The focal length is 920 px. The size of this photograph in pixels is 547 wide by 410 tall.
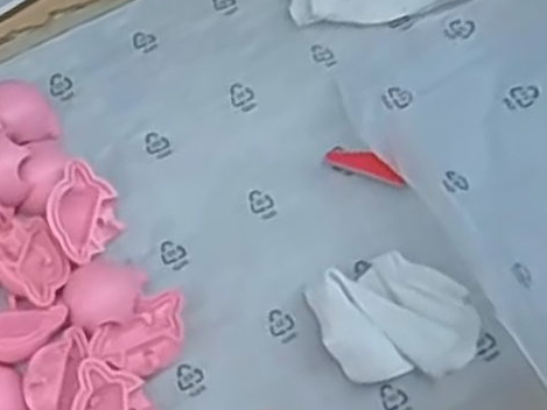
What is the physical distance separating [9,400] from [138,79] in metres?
0.136

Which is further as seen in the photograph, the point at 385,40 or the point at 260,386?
the point at 385,40

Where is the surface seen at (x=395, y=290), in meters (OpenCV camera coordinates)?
(0.042, 0.030, 0.338)

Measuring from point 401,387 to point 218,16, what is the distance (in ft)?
0.526

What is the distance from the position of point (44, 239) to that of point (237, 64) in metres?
0.105

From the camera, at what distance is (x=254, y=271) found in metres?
0.335

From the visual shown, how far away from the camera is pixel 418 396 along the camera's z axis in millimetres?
331

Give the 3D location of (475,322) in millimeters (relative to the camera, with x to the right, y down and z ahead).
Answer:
(68, 41, 336)

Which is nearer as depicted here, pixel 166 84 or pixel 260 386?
pixel 260 386

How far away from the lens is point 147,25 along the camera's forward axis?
369 mm

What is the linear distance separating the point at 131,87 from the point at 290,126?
0.208 feet

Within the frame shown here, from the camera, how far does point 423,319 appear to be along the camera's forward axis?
334mm

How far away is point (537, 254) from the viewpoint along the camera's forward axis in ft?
1.082

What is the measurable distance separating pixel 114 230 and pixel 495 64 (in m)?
0.154

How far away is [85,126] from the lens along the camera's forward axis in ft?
1.153

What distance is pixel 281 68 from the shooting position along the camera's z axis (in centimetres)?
36.9

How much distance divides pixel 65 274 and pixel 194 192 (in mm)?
58

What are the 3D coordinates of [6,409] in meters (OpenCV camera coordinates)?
(-0.088, 0.068, 0.295)

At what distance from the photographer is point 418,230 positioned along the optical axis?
34.7 cm

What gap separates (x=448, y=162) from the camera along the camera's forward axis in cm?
34.1
